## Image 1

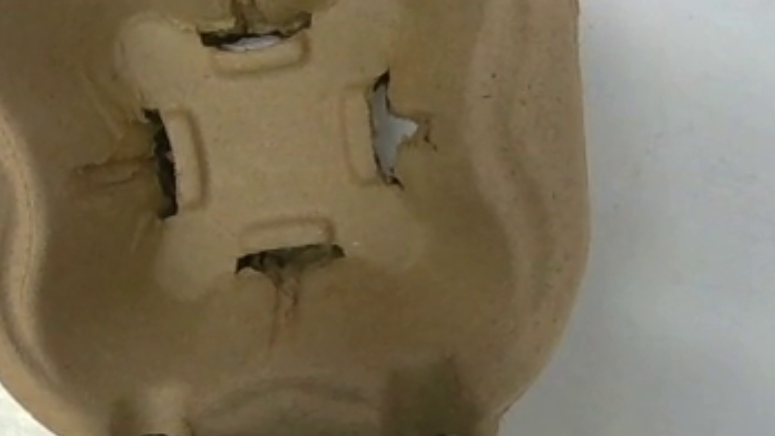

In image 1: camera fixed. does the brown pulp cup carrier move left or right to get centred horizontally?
right
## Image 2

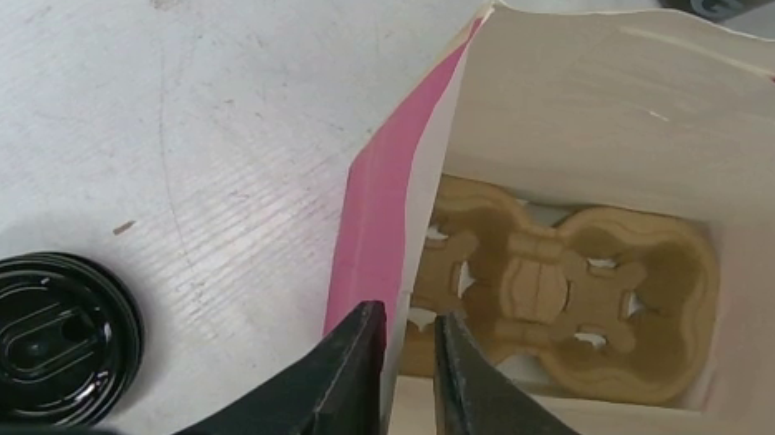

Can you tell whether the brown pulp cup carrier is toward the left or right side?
right
